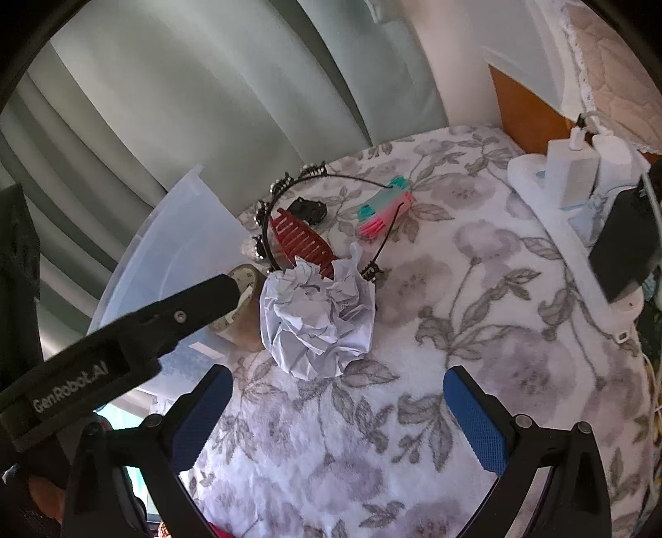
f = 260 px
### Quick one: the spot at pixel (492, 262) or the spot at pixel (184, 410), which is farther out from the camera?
The spot at pixel (492, 262).

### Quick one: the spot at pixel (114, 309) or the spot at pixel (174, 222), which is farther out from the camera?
The spot at pixel (174, 222).

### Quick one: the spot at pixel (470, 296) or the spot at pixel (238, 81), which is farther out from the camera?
The spot at pixel (238, 81).

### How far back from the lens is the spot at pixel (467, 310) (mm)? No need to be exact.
Approximately 177 mm.

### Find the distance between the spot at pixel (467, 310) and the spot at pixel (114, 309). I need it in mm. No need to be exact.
Approximately 298 mm.

